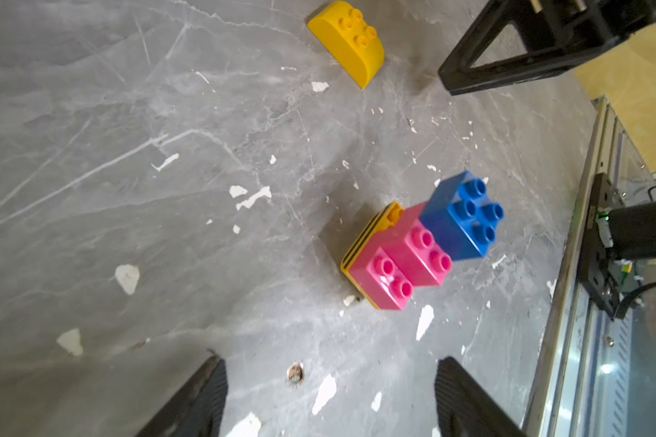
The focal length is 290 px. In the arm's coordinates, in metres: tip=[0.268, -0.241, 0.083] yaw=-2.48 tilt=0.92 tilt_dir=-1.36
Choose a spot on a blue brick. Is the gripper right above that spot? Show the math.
Blue brick: pixel (465, 216)
Where the gripper would land: (259, 351)
Offset right in the picture ≈ 0.070 m
Offset up in the picture ≈ 0.058 m
Picture right, in the arm's axes = (cos(yaw), sin(yaw)) = (cos(-2.48), sin(-2.48)) = (-0.789, -0.614)
Picture up, in the arm's axes = (-sin(yaw), cos(yaw)) = (0.614, -0.789)
Move = offset right × picture right + offset up × picture up = 0.070 × (-0.789, -0.614) + 0.058 × (0.614, -0.789) = (-0.020, -0.089) m
Target = tip + move = (0.268, -0.241) + (-0.020, -0.089) = (0.248, -0.330) m
Distance to move = √((-0.020)² + (-0.089)²) = 0.091 m
Lined up (within 0.02 m)? 0.091 ≥ 0.02, so no
